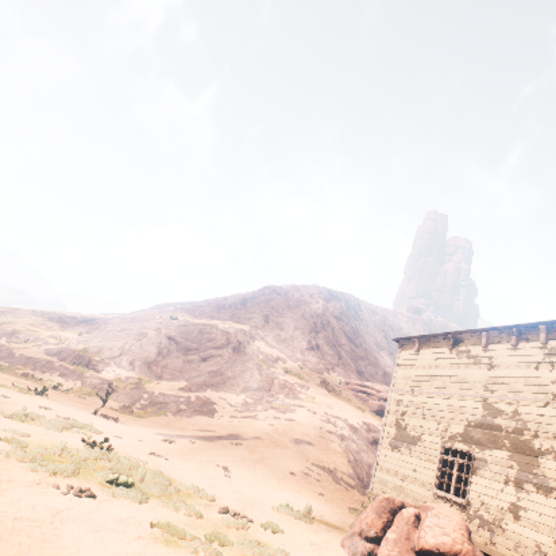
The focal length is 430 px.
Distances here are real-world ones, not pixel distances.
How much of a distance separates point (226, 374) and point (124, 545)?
3190 centimetres

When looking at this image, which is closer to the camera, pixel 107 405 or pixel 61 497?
pixel 61 497

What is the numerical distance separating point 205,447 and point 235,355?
69.8 ft

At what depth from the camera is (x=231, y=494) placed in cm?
1317

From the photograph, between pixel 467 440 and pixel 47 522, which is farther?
pixel 467 440

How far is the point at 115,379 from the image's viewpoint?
1360 inches

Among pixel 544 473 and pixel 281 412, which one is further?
pixel 281 412

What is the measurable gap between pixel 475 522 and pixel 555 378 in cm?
452

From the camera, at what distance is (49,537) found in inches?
233

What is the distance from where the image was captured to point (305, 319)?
5799 centimetres

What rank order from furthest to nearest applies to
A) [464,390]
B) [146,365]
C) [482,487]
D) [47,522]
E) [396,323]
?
[396,323]
[146,365]
[464,390]
[482,487]
[47,522]

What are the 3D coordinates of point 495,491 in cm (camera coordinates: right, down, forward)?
(586, 583, 1195)

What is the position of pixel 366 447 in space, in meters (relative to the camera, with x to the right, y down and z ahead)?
(5.84, 11.46, 29.15)

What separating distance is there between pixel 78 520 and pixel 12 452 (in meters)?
3.40

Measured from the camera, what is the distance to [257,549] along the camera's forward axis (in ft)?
26.8

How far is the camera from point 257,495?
46.8ft

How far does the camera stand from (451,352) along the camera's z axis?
15.5 metres

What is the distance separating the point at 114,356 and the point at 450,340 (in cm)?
3367

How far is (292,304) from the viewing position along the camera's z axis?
6070cm

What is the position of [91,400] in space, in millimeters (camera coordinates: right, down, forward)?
(-13420, 8737, 29531)

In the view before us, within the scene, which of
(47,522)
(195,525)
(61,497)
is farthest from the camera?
(195,525)

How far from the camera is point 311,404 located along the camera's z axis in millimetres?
33059

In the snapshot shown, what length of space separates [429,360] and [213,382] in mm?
24103
